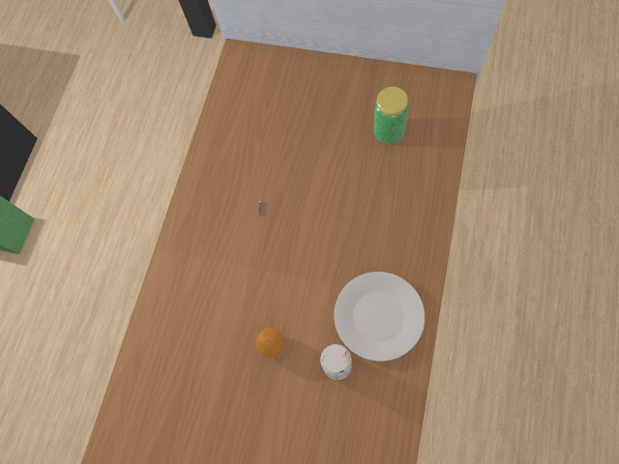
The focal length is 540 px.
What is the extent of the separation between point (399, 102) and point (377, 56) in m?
0.290

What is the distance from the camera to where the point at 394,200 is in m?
1.403

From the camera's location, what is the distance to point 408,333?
1272 millimetres

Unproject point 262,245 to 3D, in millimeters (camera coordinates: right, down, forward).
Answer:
(-120, 33, 1390)

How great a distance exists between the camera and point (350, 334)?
50.45 inches

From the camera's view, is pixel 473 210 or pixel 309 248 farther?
pixel 473 210

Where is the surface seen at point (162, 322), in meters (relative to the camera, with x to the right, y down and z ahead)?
(-0.361, 0.223, 1.340)

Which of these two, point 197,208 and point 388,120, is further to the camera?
point 197,208

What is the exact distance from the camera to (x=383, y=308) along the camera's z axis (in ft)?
4.279

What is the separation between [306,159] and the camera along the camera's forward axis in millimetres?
1464

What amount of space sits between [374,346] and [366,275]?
0.172 metres

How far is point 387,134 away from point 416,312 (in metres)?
0.464

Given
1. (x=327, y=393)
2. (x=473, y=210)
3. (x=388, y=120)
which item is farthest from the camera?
(x=473, y=210)

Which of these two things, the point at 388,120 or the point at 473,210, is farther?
the point at 473,210

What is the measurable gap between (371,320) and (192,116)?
1.553m

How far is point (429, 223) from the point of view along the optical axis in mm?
1374

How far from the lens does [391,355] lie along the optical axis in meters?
1.252

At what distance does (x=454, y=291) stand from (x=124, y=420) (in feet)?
4.324

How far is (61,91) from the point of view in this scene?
8.492 feet

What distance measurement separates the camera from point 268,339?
4.034ft

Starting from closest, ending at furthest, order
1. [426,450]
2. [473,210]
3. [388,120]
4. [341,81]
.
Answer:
[388,120], [341,81], [426,450], [473,210]

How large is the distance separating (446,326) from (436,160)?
855 mm

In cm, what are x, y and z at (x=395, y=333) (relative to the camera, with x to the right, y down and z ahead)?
(20.2, 23.8, 128.2)
